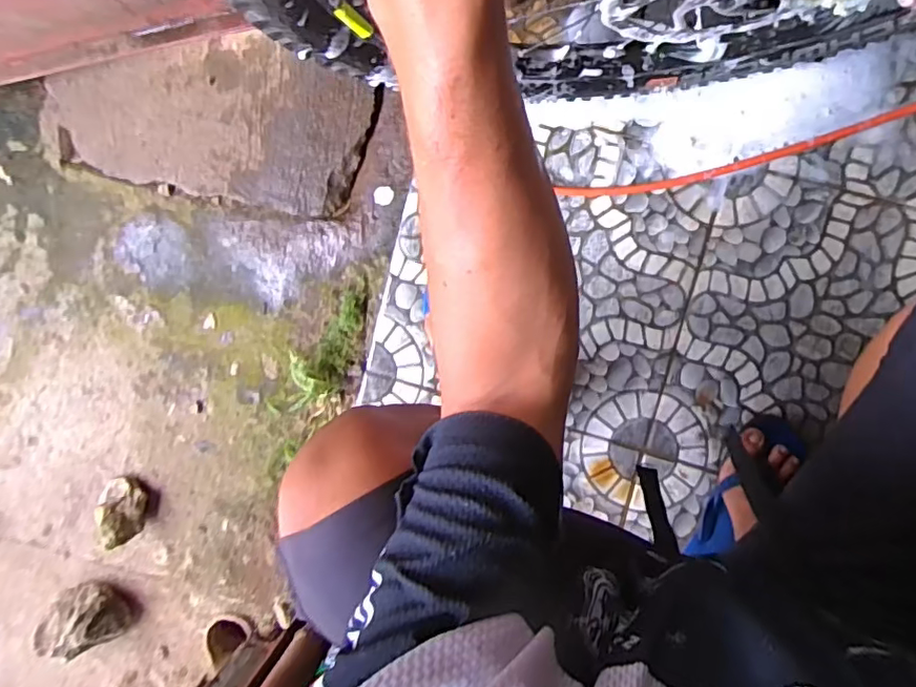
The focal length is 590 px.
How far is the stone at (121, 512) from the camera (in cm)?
88.0
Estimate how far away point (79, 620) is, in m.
0.853
